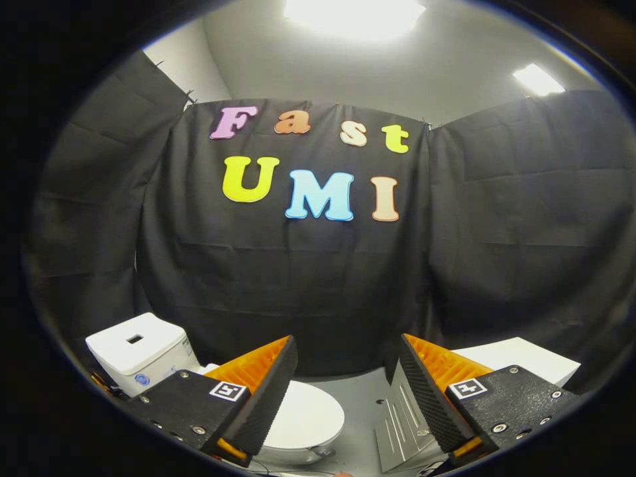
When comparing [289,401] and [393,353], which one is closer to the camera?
[289,401]

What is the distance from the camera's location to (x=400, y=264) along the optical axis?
4.081 feet

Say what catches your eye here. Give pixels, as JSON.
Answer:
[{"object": "white tank", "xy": [137, 351]}, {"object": "toilet lid", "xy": [307, 416]}]

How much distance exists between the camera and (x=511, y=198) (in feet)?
2.308

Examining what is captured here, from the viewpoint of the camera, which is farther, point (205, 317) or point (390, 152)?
point (390, 152)

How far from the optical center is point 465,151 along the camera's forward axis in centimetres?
103.7

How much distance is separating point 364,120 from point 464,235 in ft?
3.877

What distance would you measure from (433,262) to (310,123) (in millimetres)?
1321

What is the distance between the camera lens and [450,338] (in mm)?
886

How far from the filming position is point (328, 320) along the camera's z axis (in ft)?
3.718

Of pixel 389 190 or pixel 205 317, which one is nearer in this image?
pixel 205 317

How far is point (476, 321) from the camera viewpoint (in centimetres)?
76.0

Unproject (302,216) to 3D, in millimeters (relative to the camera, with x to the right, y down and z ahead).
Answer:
(-88, -140, 1193)

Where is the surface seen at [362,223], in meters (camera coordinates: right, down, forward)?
(0.256, -0.100, 1.232)

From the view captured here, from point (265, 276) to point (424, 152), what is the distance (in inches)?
57.66

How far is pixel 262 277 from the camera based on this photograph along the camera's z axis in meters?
1.113

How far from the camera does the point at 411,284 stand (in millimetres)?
1206

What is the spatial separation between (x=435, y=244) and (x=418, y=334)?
64.3 centimetres
